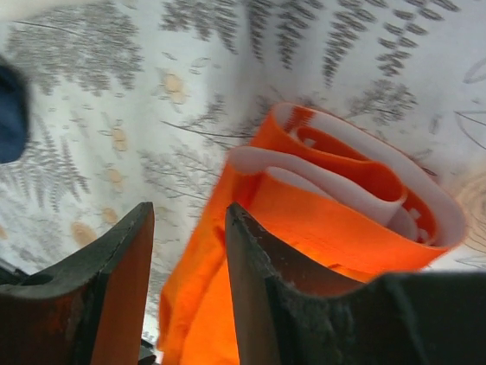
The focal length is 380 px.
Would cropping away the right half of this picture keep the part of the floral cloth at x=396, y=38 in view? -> no
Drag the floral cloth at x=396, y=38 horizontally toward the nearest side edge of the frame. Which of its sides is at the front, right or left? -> right
